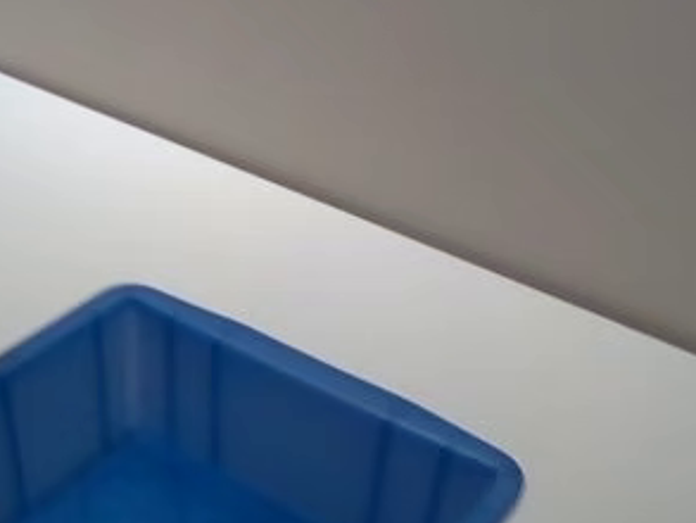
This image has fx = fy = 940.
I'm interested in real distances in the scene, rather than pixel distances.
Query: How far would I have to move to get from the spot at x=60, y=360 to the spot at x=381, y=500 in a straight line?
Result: Approx. 0.128 m.
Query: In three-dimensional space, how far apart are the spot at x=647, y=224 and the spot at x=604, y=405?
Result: Approx. 0.103 m.
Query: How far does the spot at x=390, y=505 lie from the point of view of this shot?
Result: Approx. 0.335 m.
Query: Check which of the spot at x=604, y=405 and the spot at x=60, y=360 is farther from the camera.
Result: The spot at x=604, y=405.
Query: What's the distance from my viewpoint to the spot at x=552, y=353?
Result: Approx. 0.479 m.
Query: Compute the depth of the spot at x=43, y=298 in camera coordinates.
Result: Approx. 0.480 m.
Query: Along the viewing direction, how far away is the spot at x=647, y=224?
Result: Approx. 0.489 m.
